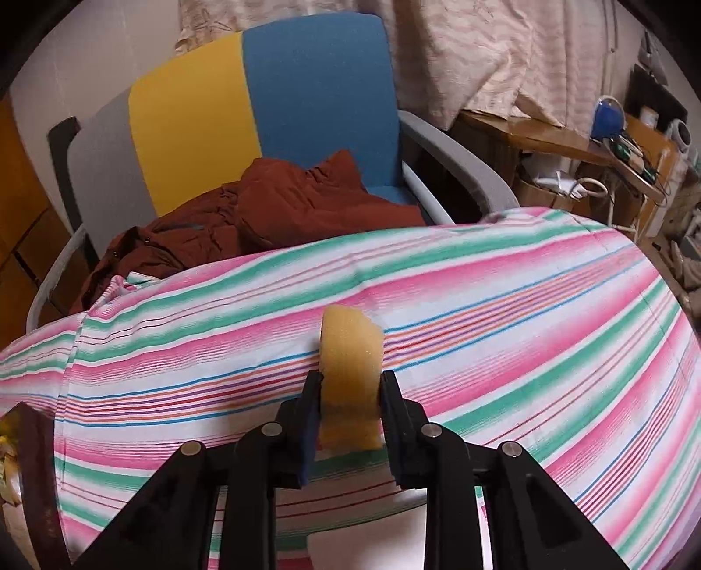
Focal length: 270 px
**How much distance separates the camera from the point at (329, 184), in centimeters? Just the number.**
46.7

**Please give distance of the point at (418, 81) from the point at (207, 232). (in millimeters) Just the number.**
671

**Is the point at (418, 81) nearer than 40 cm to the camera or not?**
No

